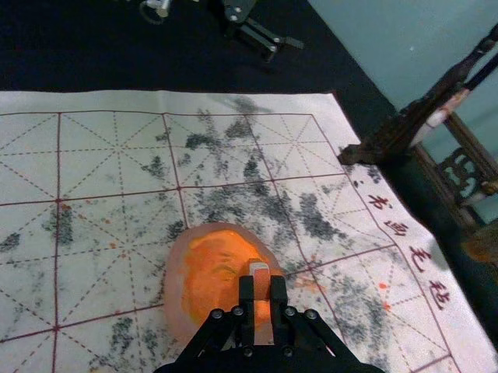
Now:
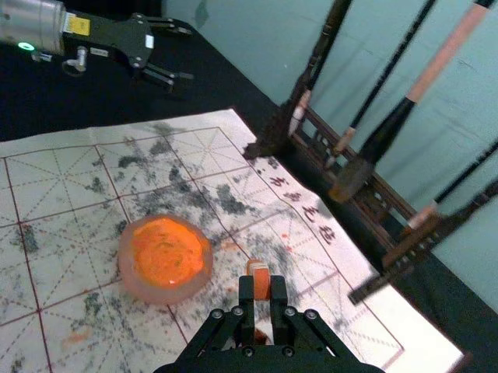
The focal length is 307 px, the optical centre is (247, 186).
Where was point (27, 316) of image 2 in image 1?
[40, 334]
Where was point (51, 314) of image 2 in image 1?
[70, 338]
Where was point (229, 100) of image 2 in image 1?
[329, 82]
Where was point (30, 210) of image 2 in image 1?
[74, 185]
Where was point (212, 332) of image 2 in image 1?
on the gripper
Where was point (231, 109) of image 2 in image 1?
[330, 94]
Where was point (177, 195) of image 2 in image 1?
[250, 198]
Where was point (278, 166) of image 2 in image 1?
[381, 181]
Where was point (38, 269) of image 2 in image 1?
[66, 269]
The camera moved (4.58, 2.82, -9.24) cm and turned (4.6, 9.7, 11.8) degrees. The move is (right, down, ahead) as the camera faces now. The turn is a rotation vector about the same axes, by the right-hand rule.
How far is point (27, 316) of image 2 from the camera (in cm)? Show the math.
Match in image 1: (40, 334)
Lens distortion: small
Without the rotation = (40, 334) rotated by (-4.6, -9.7, -11.8) degrees = (-14, 443)
Disparity in y = 443 - 316 = 127 px
Pixels from centre = 443 - 186 = 257 px
Depth = (focal length * move down - pixels from centre * move ahead) / disparity = (307 * 2.82 - 257 * (-9.24)) / 127 = (865.74 - (-2374.68)) / 127 = 3240.42 / 127 = 25.5 cm
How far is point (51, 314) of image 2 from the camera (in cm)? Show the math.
Match in image 1: (70, 338)
Lens distortion: small
Without the rotation = (70, 338) rotated by (-4.6, -9.7, -11.8) degrees = (26, 436)
Disparity in y = 436 - 314 = 122 px
Pixels from centre = 436 - 186 = 250 px
Depth = (focal length * move down - pixels from centre * move ahead) / disparity = (307 * 2.82 - 250 * (-9.24)) / 122 = (865.74 - (-2310)) / 122 = 3175.74 / 122 = 26.0 cm
